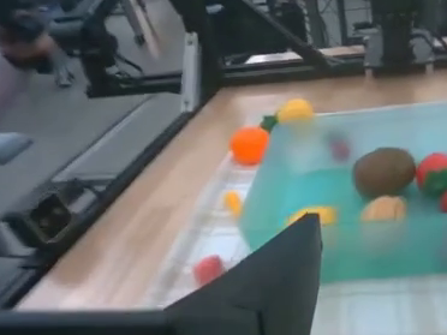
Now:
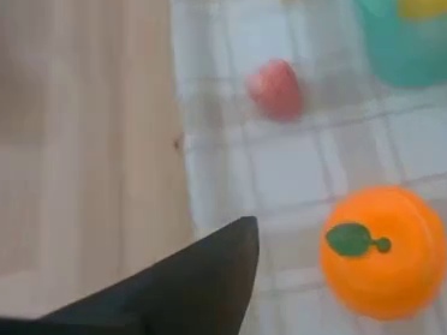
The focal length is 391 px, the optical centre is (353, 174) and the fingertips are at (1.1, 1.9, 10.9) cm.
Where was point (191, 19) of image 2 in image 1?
[190, 233]
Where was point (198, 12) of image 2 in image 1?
[196, 230]
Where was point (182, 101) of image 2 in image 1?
[160, 271]
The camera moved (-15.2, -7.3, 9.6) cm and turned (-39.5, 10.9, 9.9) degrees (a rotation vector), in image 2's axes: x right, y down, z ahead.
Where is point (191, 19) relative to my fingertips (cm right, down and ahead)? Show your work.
In image 1: (190, 233)
Lens distortion: small
Without the rotation = (190, 233) rotated by (39.5, -10.9, -9.9) degrees = (52, -24)
Parallax in x = 52 - 191 = -139 px
Pixels from centre = 52 - 353 = -301 px
Depth = (focal length * move right - pixels from centre * move ahead) / parallax = (391 * (-15.2) - (-301) * 9.6) / (-139) = (-5943.2 - (-2889.6)) / (-139) = -3053.6 / (-139) = 22.0 cm
Right of the camera = (x - centre x) * depth / focal length = (191 - 353) * 22.0 / 391 = -9.1 cm
Down from the camera = (y - centre y) * depth / focal length = (19 - 174) * 22.0 / 391 = -8.7 cm
From the fingertips = (right, down, depth) - fingertips = (-9.1, -8.7, 22.0) - (1.1, 1.9, 10.9) = (-10.2, -10.6, 11.1) cm
Would closing now pinch that exact spot? no
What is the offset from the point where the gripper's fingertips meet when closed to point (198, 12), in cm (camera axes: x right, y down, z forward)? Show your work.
In image 1: (196, 230)
Lens distortion: small
Without the rotation = (196, 230) rotated by (39.5, -10.9, -9.9) degrees = (57, -29)
Parallax in x = 57 - 198 = -141 px
Pixels from centre = 57 - 353 = -296 px
Depth = (focal length * move right - pixels from centre * move ahead) / parallax = (391 * (-15.2) - (-296) * 9.6) / (-141) = (-5943.2 - (-2841.6)) / (-141) = -3101.6 / (-141) = 22.0 cm
Right of the camera = (x - centre x) * depth / focal length = (198 - 353) * 22.0 / 391 = -8.7 cm
Down from the camera = (y - centre y) * depth / focal length = (12 - 174) * 22.0 / 391 = -9.1 cm
From the fingertips = (right, down, depth) - fingertips = (-8.7, -9.1, 22.0) - (1.1, 1.9, 10.9) = (-9.8, -11.0, 11.1) cm
Would closing now pinch that exact spot? no
